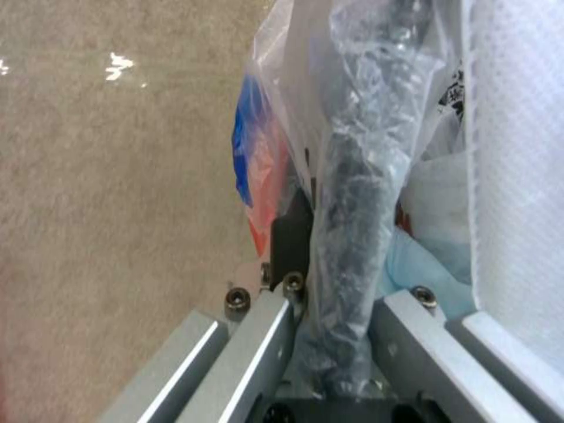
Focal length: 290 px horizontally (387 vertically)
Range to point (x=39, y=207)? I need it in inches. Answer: 16in
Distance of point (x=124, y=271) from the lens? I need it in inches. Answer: 17in
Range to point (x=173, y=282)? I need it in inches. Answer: 17in
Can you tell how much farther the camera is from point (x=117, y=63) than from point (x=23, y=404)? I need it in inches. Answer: 4in
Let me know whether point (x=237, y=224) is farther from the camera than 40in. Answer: No
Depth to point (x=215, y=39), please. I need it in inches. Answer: 20in
